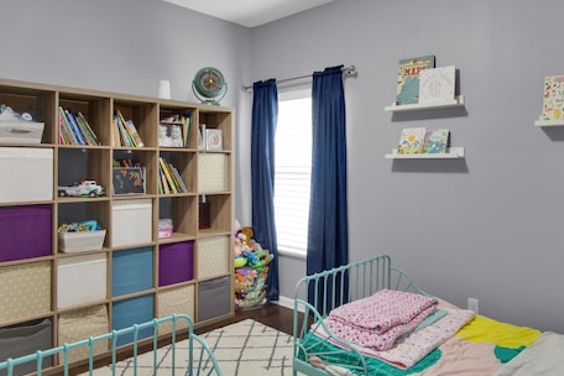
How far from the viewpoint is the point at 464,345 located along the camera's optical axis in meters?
2.20

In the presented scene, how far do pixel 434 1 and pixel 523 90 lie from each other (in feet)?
2.94

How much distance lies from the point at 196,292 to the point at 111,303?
67cm

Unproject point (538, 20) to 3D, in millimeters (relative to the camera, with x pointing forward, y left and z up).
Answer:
(2522, -1504, 981)

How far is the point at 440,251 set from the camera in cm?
304

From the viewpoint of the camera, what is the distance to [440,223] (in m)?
3.03

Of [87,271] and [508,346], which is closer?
[508,346]

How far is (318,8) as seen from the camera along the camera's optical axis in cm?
376

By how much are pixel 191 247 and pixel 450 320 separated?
2.03 m

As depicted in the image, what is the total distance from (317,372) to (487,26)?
2286 mm

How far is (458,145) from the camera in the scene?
2.92m

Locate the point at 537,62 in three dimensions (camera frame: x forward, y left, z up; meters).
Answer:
(2.54, -1.50, 0.74)

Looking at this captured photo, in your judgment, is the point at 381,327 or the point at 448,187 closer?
the point at 381,327

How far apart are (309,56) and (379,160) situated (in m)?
1.16

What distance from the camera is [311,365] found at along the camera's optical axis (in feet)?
7.58

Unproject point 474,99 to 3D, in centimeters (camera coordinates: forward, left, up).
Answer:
(282, -124, 57)

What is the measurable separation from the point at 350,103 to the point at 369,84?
217mm

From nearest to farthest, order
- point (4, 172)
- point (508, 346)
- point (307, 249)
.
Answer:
point (508, 346) < point (4, 172) < point (307, 249)

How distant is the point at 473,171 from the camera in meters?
2.85

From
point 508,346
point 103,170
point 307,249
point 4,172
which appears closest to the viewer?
point 508,346

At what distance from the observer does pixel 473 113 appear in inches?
111

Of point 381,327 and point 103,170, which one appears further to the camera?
point 103,170

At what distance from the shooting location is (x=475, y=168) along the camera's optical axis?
2.84 m
